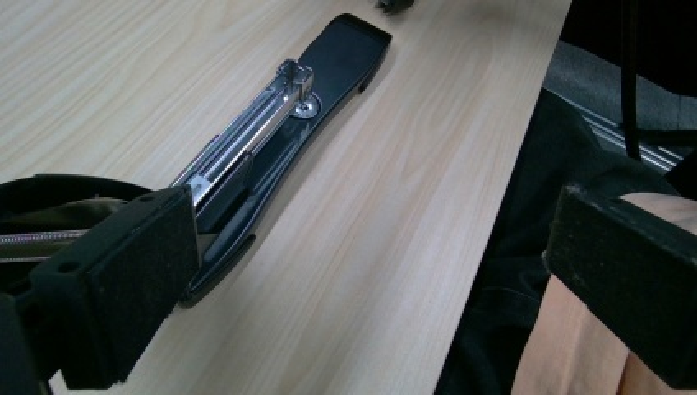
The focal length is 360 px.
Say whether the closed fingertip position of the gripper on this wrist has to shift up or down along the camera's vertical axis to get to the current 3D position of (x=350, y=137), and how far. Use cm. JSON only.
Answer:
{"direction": "up", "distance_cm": 4.3}

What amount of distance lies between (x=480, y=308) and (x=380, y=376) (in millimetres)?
80

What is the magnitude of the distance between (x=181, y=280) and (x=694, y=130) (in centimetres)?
144.3

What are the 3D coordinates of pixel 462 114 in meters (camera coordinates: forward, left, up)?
(0.268, -0.086, 0.063)

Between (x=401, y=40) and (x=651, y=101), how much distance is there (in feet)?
4.304

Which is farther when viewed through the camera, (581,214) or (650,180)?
(650,180)

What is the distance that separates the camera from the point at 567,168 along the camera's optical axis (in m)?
0.283

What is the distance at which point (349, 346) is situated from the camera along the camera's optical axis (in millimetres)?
187

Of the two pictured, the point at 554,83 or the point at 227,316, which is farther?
the point at 554,83

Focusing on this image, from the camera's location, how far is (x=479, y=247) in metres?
0.222

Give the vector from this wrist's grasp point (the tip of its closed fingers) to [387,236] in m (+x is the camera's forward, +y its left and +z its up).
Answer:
(0.105, -0.014, -0.021)

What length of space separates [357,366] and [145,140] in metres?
0.184

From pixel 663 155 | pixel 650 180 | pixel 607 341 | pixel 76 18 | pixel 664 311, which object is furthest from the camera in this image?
pixel 663 155

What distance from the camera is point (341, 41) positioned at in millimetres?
261

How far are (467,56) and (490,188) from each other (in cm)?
12.3

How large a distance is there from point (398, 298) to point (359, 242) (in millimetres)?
39

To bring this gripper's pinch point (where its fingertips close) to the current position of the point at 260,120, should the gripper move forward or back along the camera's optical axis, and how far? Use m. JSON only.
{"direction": "forward", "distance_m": 0.079}

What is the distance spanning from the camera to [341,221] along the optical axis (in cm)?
21.7

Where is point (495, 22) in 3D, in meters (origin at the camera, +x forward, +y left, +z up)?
(0.322, -0.134, 0.159)

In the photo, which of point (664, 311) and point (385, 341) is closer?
point (664, 311)

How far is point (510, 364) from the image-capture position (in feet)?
0.676

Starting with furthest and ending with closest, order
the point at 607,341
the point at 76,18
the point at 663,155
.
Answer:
the point at 663,155 > the point at 76,18 > the point at 607,341

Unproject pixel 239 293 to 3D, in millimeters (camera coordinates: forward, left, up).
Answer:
(191, 58, -51)

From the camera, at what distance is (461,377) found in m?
0.209

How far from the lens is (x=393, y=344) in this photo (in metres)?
0.191

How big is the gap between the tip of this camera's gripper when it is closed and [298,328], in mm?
107

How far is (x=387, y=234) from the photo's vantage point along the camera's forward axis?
0.713ft
